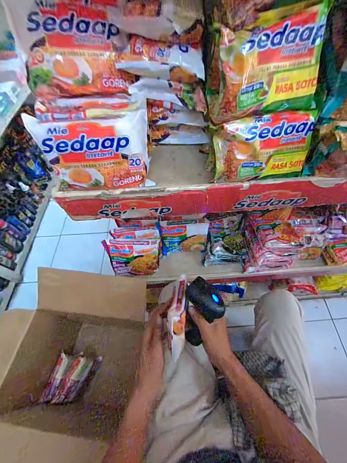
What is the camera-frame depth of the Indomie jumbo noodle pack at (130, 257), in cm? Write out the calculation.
Edges: (102, 244), (160, 246)
True span across the view ~ 17.0 cm
Span in the image = sqrt((160 - 102)**2 + (246 - 244)**2) = 58 px
Focal length ~ 210 px
Distance = focal length * true span / span in the image = 210 * 17.0 / 58 = 61.6 cm
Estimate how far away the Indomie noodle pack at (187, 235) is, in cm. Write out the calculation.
Edges: (160, 236), (207, 236)
True span across the view ~ 14.9 cm
Span in the image = 207 - 160 = 47 px
Distance = focal length * true span / span in the image = 210 * 14.9 / 47 = 66.6 cm
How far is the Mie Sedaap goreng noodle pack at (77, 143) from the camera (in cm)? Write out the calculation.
Edges: (24, 126), (147, 120)
True span across the view ~ 17.2 cm
Span in the image = sqrt((147 - 24)**2 + (126 - 120)**2) = 123 px
Distance = focal length * true span / span in the image = 210 * 17.2 / 123 = 29.4 cm
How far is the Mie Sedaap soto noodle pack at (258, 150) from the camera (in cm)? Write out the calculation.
Edges: (212, 140), (314, 128)
True span across the view ~ 15.0 cm
Span in the image = sqrt((314 - 212)**2 + (140 - 128)**2) = 103 px
Distance = focal length * true span / span in the image = 210 * 15.0 / 103 = 30.6 cm
